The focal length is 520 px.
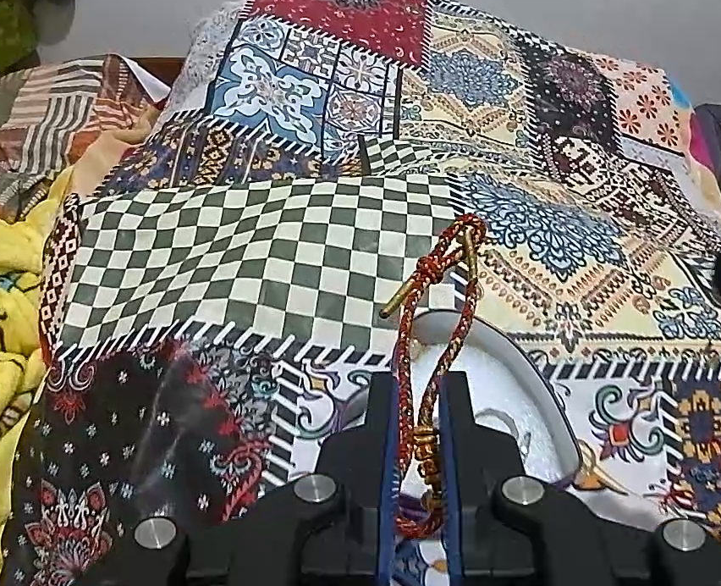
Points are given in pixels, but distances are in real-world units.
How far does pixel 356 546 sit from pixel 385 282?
214mm

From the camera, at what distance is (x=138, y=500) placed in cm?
20.2

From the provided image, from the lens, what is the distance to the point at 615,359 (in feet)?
0.83

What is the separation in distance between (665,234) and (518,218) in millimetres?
299

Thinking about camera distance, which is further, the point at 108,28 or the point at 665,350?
the point at 108,28

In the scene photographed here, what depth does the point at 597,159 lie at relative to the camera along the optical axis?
0.58m

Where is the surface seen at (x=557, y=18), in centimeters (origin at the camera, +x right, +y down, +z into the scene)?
(54.9, -78.7, 126.2)

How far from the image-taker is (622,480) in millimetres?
221

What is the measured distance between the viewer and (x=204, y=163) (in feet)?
1.51

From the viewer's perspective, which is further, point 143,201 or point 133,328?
point 143,201

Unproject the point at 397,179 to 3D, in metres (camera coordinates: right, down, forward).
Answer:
(0.024, -0.074, 0.337)

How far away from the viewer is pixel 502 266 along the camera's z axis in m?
0.29

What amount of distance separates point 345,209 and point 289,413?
12.7 cm

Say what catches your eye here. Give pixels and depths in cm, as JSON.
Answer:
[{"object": "heart-shaped tin", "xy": [539, 389], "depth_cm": 21.9}, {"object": "patchwork bedspread", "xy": [590, 219], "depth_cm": 34.5}]

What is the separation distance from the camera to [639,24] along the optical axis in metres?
1.23

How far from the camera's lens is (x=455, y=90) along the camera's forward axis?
0.60 m

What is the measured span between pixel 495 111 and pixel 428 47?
142 millimetres

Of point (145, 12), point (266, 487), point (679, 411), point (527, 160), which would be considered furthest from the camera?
point (145, 12)
